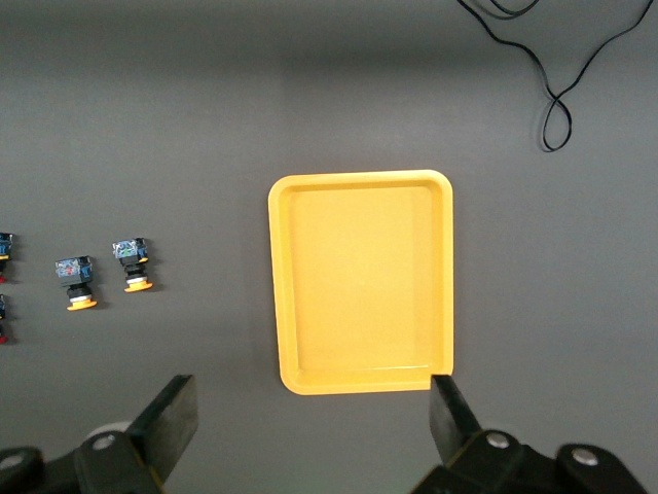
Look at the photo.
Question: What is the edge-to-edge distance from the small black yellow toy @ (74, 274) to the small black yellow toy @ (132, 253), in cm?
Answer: 5.5

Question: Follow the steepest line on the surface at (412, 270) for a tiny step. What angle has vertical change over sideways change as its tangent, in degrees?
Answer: 0

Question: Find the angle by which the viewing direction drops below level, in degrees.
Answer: 82

